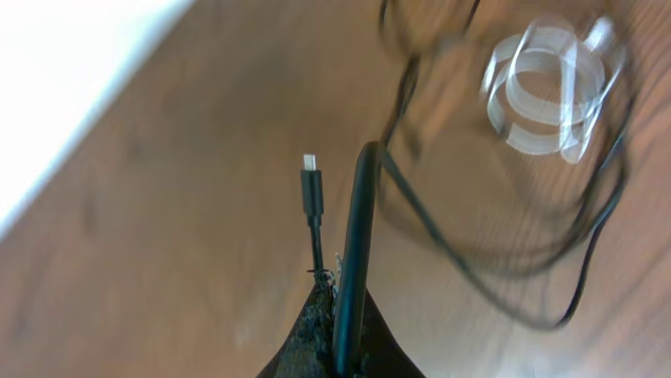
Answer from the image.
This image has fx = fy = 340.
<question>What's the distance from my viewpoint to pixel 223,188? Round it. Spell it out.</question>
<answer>fifteen inches</answer>
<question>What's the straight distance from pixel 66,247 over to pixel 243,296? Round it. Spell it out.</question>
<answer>nine inches</answer>
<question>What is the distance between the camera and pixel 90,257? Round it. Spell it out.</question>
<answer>fifteen inches</answer>
